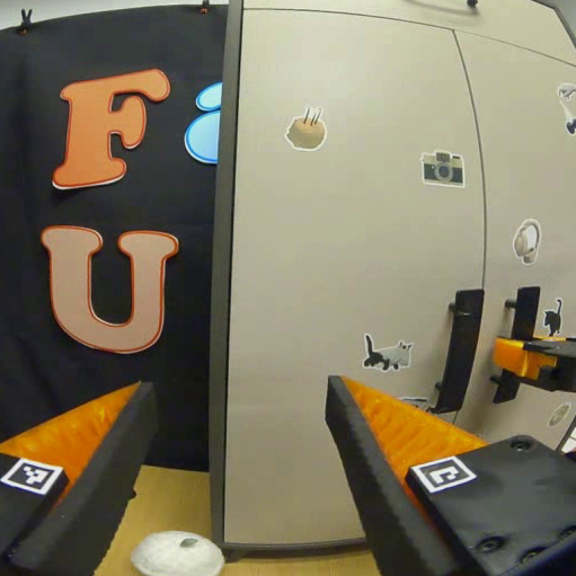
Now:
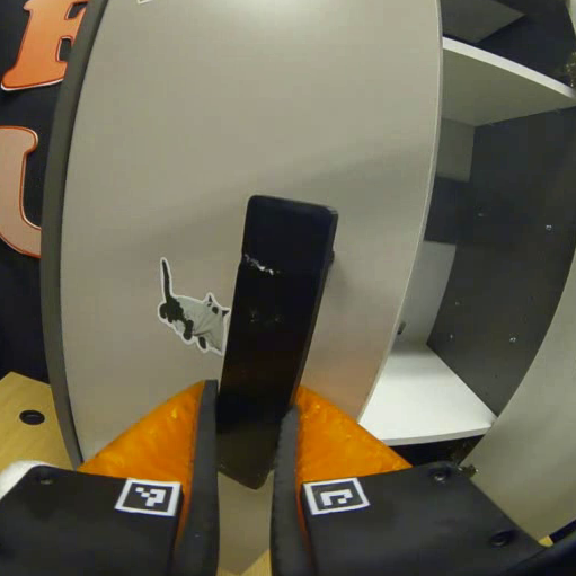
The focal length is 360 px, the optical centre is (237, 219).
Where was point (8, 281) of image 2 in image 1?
[73, 374]
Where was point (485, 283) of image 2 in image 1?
hidden
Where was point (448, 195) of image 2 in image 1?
hidden
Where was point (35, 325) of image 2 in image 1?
hidden
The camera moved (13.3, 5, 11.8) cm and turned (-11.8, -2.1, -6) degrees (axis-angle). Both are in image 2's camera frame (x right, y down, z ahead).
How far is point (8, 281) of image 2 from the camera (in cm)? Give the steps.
Match in image 1: (73, 374)
Lens distortion: too large to triangulate
Depth by eye ≈ 68.2 cm
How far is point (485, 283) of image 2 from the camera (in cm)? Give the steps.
Match in image 1: hidden, so can't triangulate
Depth by eye ≈ 43.7 cm
